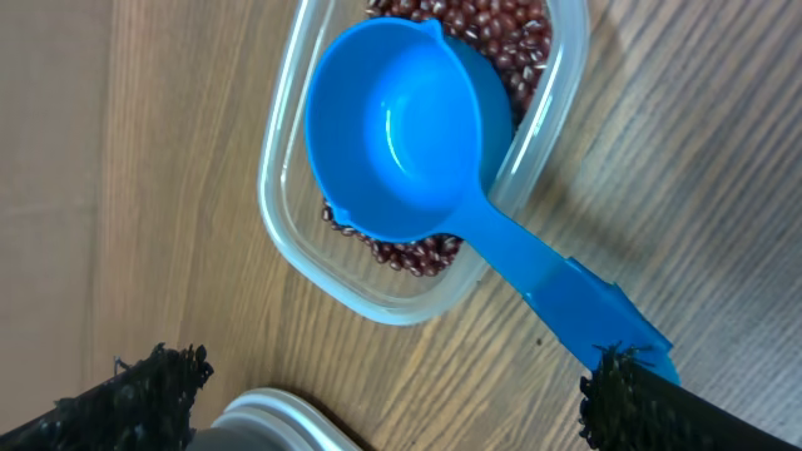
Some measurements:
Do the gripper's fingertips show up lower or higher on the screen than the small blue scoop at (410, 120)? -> lower
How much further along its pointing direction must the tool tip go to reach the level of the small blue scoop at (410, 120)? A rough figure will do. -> 5 inches
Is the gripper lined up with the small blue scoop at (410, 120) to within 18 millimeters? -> no
